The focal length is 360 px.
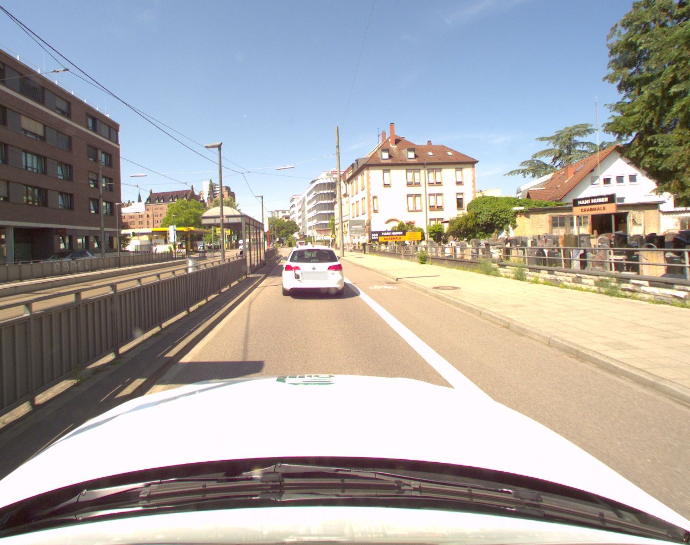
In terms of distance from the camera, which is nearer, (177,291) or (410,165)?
(177,291)

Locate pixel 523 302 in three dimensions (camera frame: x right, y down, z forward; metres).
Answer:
(3.74, 0.59, 8.29)

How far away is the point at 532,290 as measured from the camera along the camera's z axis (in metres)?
9.66

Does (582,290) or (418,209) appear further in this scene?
(418,209)

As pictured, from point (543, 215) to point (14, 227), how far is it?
4436cm

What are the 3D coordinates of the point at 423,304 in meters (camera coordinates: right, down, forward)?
(1.75, 0.72, 8.76)

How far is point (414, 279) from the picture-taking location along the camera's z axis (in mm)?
13170

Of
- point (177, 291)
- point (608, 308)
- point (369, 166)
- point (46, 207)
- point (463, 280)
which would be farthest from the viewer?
point (369, 166)

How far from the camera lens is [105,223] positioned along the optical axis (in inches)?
1505

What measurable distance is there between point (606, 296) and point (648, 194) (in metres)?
3.65

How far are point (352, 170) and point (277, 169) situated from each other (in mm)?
24971

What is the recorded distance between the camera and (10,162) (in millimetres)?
24528

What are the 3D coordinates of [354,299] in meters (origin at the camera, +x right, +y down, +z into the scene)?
(0.16, 0.68, 9.69)

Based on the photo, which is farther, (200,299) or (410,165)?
(410,165)

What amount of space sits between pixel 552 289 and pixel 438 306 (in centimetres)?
315

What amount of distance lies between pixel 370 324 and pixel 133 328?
3.94 m

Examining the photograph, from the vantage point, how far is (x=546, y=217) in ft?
103

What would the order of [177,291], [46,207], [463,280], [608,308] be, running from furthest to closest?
[46,207] → [463,280] → [608,308] → [177,291]

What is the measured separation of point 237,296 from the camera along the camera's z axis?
9.33 metres

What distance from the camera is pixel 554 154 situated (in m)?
83.1

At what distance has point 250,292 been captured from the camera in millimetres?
10925

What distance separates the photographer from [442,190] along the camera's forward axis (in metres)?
49.6

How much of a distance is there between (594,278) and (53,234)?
38.9m
